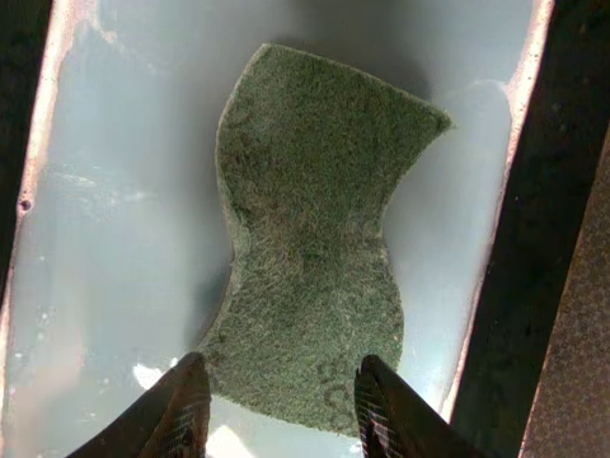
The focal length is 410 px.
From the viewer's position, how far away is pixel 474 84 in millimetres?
158

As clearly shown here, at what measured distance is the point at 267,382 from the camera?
0.439 ft

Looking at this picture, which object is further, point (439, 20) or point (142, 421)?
point (439, 20)

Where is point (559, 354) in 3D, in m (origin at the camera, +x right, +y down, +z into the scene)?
(0.106, 0.052, 0.177)

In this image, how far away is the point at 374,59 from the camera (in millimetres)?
152

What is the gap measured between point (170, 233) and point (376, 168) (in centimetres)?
7.6

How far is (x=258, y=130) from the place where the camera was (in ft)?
0.427

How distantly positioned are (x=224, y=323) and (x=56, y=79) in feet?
0.334

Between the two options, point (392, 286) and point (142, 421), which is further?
point (392, 286)

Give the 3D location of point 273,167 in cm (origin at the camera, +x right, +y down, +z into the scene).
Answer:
(-1.0, -2.0, 13.1)

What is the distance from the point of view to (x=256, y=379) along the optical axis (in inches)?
5.26

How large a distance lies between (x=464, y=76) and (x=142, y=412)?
15.3cm

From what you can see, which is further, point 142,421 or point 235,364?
point 235,364

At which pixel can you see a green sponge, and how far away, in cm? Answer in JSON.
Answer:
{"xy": [311, 229], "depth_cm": 13.3}

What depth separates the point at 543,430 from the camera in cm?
17.9

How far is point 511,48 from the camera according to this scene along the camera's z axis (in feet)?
0.519

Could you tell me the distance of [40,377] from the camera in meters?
0.147

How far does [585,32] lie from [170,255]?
16.2 cm
